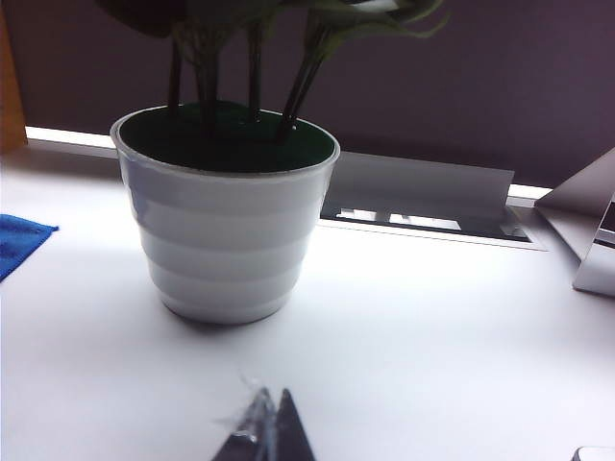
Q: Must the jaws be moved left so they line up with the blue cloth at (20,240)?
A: yep
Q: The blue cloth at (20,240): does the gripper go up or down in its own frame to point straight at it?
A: down
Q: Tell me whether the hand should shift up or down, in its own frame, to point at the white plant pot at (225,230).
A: down
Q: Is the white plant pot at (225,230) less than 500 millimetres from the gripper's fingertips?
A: yep
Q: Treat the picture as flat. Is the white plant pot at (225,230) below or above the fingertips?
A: above
